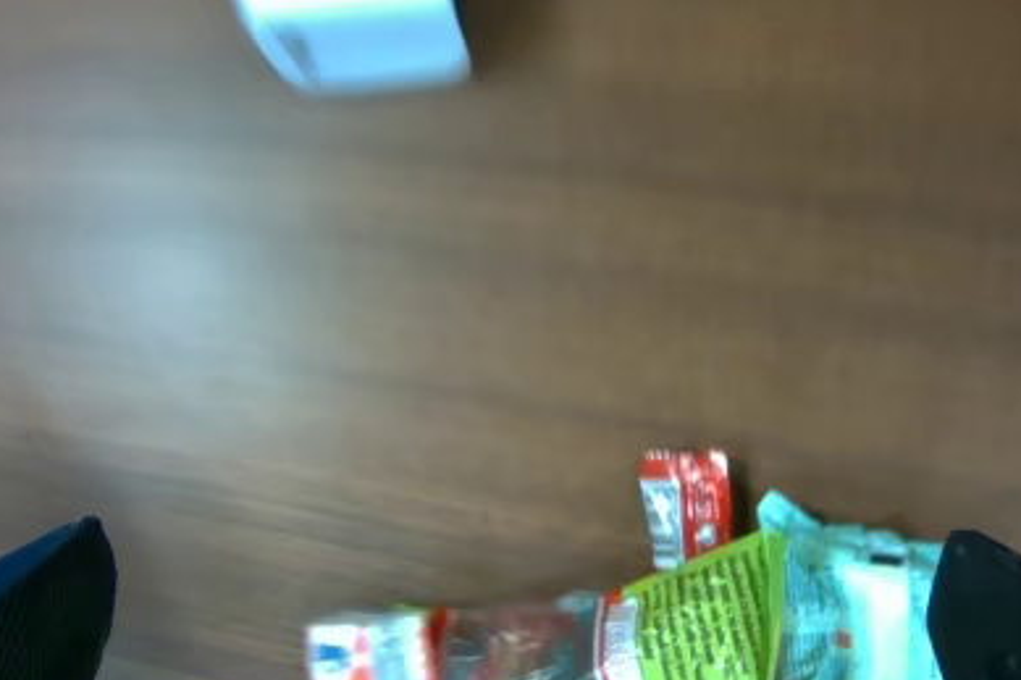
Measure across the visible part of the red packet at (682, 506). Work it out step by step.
Actual size ≈ 3.2 cm
Edges: (646, 510), (729, 503)
Size in pixels = √((729 - 646)² + (510 - 503)²) = 83 px
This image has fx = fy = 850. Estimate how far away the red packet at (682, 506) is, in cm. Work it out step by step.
Distance from the camera = focal length × actual size / size in pixels = 850 × 3.2 / 83 = 32.8 cm
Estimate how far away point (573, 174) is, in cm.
37.7
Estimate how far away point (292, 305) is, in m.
0.386
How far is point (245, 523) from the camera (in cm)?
36.8
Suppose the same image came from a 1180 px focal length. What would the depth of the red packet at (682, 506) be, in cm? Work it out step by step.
Distance from the camera = focal length × actual size / size in pixels = 1180 × 3.2 / 83 = 45.5 cm
